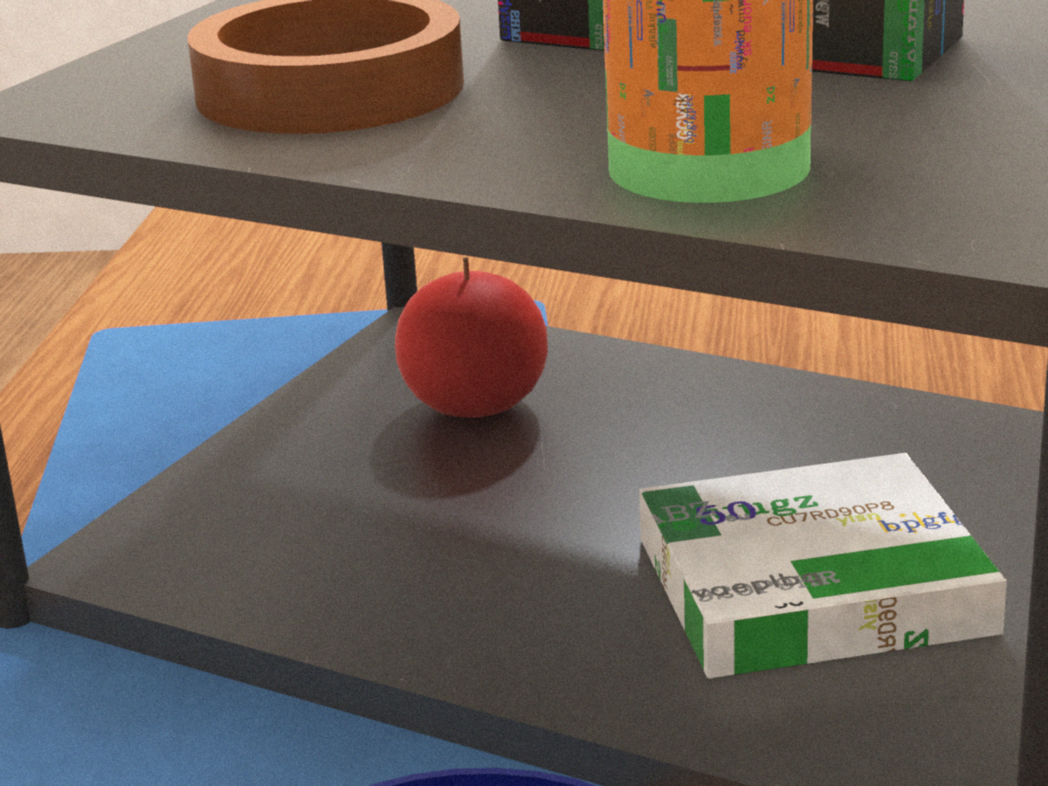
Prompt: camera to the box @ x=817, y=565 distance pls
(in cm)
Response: 71.8 centimetres, roughly.

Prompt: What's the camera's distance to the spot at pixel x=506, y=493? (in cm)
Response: 82.9 centimetres.

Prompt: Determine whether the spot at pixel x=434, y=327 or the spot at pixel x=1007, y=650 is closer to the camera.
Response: The spot at pixel x=1007, y=650 sits closer.

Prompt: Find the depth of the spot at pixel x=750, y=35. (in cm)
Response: It's 57.1 centimetres away.

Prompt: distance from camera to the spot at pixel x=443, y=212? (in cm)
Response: That's 60.7 centimetres.

